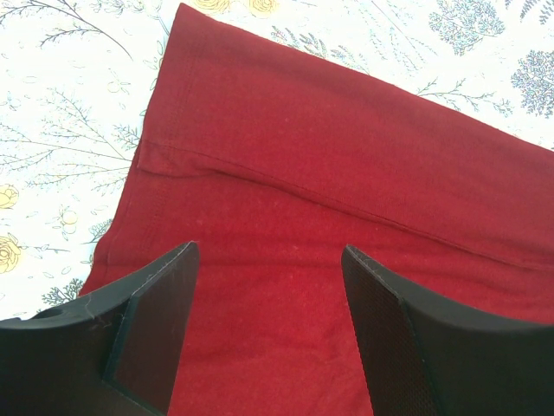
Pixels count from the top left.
Question: What's the forward offset of the red cloth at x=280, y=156 from the fingertips along the tool axis?
A. 4.4 inches B. 6.6 inches
Answer: A

Question: how much to nudge the hand left or right for the red cloth
Answer: right 0.3 inches

